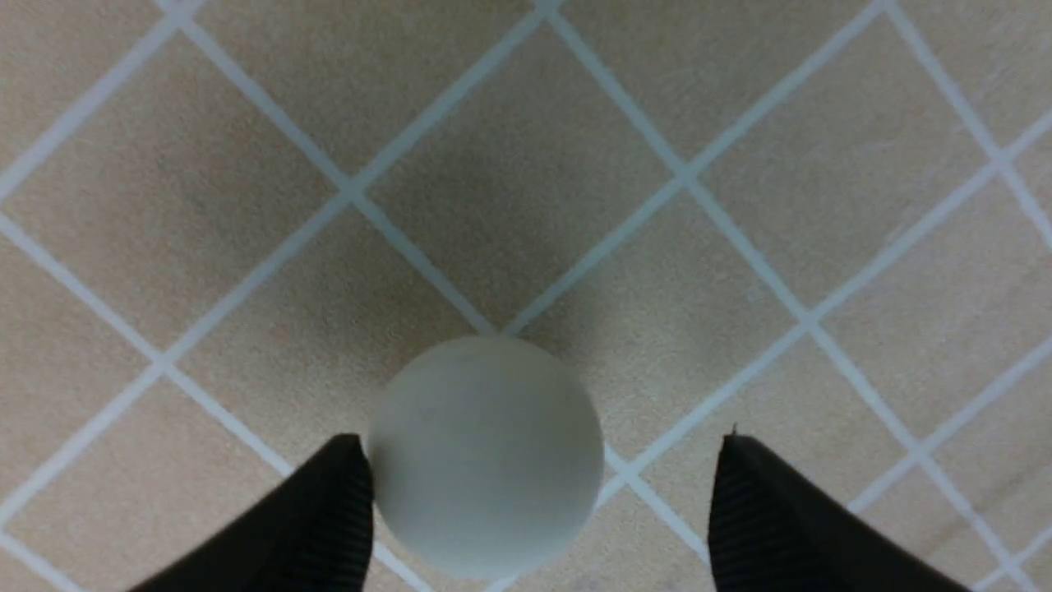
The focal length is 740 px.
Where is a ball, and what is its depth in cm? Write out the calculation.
Pixel: (483, 441)
Opposite edges: (374, 478), (601, 435)
Size in the image = √((601 − 374)² + (478 − 435)²) = 231 px
Actual size ≈ 3.6 cm
Depth = focal length × actual size / size in the image = 740 × 3.6 / 231 = 11.5 cm
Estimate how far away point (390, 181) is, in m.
0.132
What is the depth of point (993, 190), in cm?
14.4
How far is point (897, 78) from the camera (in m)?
0.138
